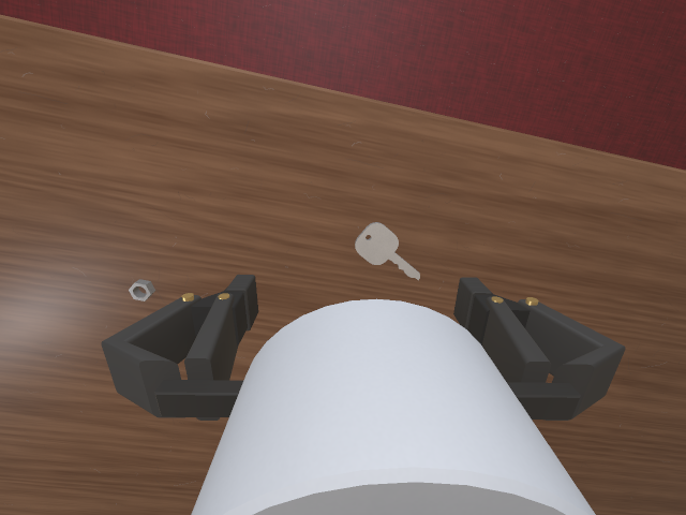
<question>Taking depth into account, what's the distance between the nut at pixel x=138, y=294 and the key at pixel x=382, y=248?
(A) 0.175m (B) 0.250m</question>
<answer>A</answer>
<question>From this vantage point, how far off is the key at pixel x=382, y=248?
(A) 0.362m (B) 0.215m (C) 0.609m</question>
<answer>B</answer>
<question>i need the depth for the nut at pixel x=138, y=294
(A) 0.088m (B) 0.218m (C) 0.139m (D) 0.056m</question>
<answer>B</answer>
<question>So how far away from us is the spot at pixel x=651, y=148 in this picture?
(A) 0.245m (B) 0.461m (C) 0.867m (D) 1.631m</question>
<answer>C</answer>
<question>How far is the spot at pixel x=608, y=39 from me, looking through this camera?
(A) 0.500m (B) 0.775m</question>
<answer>B</answer>
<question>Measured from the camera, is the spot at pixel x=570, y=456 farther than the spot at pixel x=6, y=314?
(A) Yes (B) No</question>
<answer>A</answer>
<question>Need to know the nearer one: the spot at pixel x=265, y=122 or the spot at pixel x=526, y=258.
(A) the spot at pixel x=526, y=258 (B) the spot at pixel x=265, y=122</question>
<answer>B</answer>
